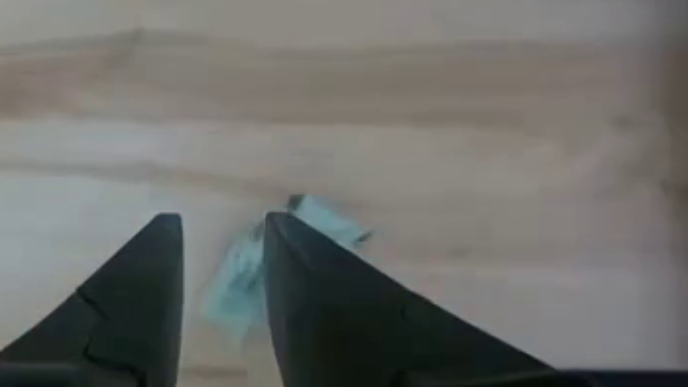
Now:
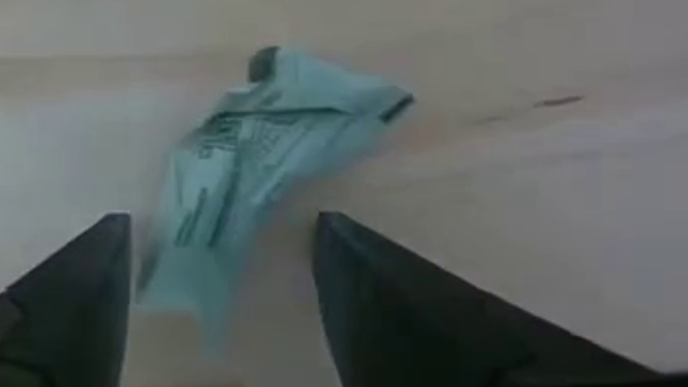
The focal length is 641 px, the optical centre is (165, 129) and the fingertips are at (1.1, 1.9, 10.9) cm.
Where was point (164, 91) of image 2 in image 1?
[236, 201]
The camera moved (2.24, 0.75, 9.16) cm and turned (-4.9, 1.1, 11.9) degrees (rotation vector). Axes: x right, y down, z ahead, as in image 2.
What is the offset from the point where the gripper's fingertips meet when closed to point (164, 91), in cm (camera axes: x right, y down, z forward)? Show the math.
Match in image 1: (236, 201)
Lens distortion: small
With the camera's turn undone = (236, 201) rotated by (4.9, -1.1, -11.9) degrees = (231, 131)
Disparity in x = 231 - 164 = 67 px
Pixels from centre = 231 - 165 = 66 px
Depth = (focal length × move right - pixels from centre × move ahead) / disparity = (641 × 2.24 - 66 × 9.16) / 67 = (1435.84 - 604.56) / 67 = 831.28 / 67 = 12.4 cm
Right of the camera = (x - centre x) × depth / focal length = (164 - 165) × 12.4 / 641 = 0.0 cm
Down from the camera = (y - centre y) × depth / focal length = (91 - 129) × 12.4 / 641 = -0.7 cm
From the fingertips = (right, down, depth) - fingertips = (0.0, -0.7, 12.4) - (1.1, 1.9, 10.9) = (-1.1, -2.6, 1.5) cm
Between the fingers? no
